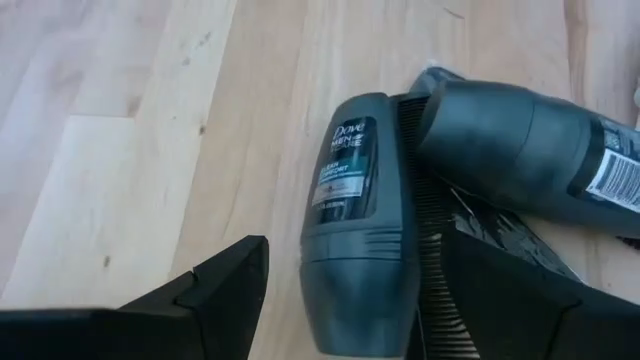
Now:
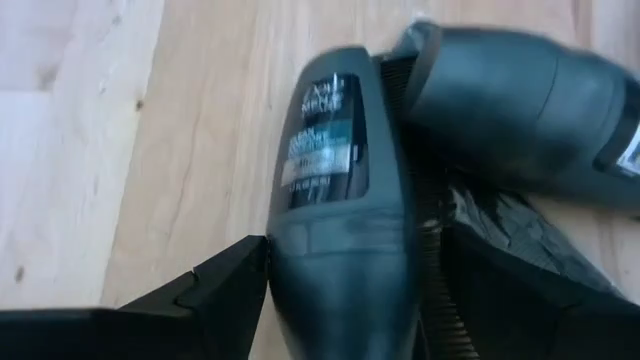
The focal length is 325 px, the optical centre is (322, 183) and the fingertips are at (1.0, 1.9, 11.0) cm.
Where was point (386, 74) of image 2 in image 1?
[403, 111]
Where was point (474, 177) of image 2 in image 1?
[475, 198]
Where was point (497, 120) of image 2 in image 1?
[487, 154]
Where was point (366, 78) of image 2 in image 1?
[382, 121]
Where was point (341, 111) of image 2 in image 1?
[360, 148]
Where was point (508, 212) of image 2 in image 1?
[504, 227]
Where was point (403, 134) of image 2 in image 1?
[413, 164]
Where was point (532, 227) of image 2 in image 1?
[524, 241]
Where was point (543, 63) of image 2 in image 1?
[522, 109]
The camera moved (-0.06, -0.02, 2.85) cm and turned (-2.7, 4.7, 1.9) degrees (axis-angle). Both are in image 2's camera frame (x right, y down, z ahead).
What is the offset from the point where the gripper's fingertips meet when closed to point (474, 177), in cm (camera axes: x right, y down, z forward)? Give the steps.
Same point in image 1: (475, 198)
Lens distortion: small
Corrected for the turn = (475, 198) rotated by (2.7, -4.7, -1.9) degrees = (444, 178)
Disparity in x = 444 - 474 = -30 px
Pixels from centre = 444 - 322 = 122 px
Depth = (focal length * move right - pixels from centre * move ahead) / disparity = (325 * (-0.06) - 122 * 2.85) / (-30) = (-19.5 - 347.7) / (-30) = -367.2 / (-30) = 12.2 cm
Right of the camera = (x - centre x) * depth / focal length = (474 - 322) * 12.2 / 325 = 5.7 cm
Down from the camera = (y - centre y) * depth / focal length = (177 - 183) * 12.2 / 325 = -0.2 cm
From the fingertips = (right, down, depth) - fingertips = (5.7, -0.2, 12.2) - (1.0, 1.9, 11.0) = (4.7, -2.1, 1.2) cm
If I closed now, would that point be between the fingertips? no
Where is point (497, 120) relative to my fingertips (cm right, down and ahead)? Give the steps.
Same point in image 1: (487, 154)
Lens distortion: small
Corrected for the turn = (487, 154) rotated by (2.7, -4.7, -1.9) degrees = (454, 135)
Disparity in x = 454 - 497 = -43 px
Pixels from centre = 454 - 322 = 132 px
Depth = (focal length * move right - pixels from centre * move ahead) / disparity = (325 * (-0.06) - 132 * 2.85) / (-43) = (-19.5 - 376.2) / (-43) = -395.7 / (-43) = 9.2 cm
Right of the camera = (x - centre x) * depth / focal length = (497 - 322) * 9.2 / 325 = 5.0 cm
Down from the camera = (y - centre y) * depth / focal length = (120 - 183) * 9.2 / 325 = -1.8 cm
From the fingertips = (right, down, depth) - fingertips = (5.0, -1.8, 9.2) - (1.0, 1.9, 11.0) = (4.0, -3.7, -1.8) cm
If I closed now, would that point be between the fingertips? no
